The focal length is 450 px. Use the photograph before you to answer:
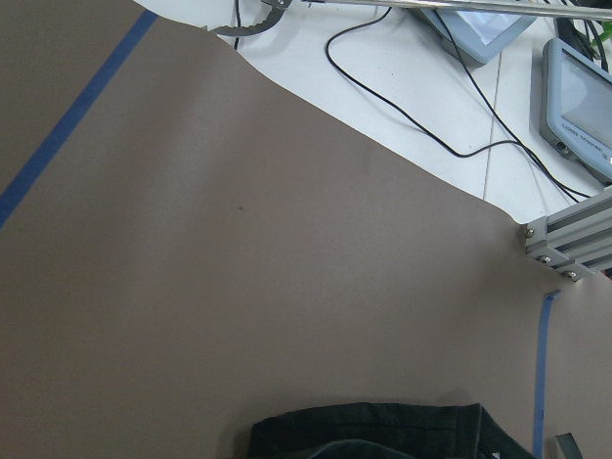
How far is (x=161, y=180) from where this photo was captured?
0.30 m

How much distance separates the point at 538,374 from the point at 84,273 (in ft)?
1.14

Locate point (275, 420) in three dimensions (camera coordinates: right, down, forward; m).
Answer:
(-0.018, 0.114, 0.271)

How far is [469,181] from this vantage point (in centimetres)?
58.1

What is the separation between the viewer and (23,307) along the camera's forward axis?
0.24m

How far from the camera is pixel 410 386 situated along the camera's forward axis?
1.047 feet

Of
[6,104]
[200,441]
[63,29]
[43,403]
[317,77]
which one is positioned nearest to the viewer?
[43,403]

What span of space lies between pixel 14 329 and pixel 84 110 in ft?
0.46

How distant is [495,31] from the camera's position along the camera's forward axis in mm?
680

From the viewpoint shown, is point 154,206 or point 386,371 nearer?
point 154,206

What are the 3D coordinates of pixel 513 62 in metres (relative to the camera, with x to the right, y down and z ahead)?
(0.334, -0.269, 0.729)

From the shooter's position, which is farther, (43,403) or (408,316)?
(408,316)

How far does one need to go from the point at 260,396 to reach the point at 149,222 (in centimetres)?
12.7

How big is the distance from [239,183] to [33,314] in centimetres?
14.8

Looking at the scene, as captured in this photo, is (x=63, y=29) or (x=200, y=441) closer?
(x=200, y=441)

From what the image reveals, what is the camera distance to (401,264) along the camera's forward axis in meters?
0.35

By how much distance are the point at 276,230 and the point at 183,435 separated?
14.0cm

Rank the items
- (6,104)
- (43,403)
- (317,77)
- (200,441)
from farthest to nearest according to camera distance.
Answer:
(317,77), (6,104), (200,441), (43,403)

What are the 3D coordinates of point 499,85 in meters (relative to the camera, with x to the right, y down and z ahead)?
(0.292, -0.217, 0.687)

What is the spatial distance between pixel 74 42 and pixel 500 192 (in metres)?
0.51

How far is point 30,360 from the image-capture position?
0.763ft

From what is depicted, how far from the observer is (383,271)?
345 mm

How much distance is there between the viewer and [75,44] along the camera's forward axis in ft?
1.01
